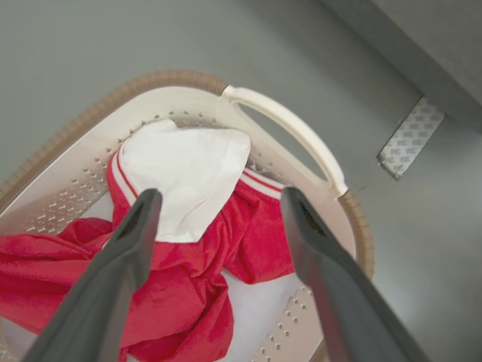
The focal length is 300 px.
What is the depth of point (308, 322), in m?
0.23
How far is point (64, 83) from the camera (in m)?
0.38
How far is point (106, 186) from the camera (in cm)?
30.3
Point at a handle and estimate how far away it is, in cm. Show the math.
Position in the image: (240, 96)
Edges: (230, 85), (344, 177)
Span in the image = sqrt((344 - 230)^2 + (177 - 85)^2) = 146 px
Physical span: about 10.5 cm
Depth = focal length * physical span / span in the image = 300 * 10.5 / 146 = 21.6 cm
